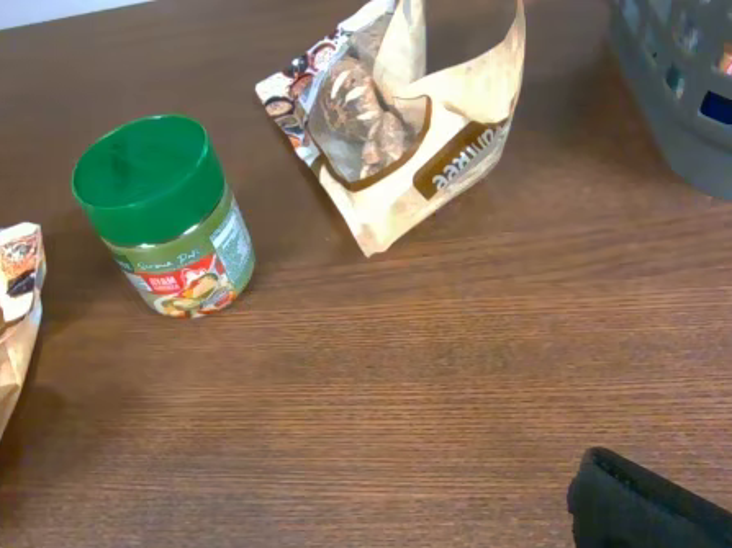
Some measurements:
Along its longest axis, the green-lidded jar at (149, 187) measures 3.9 in.
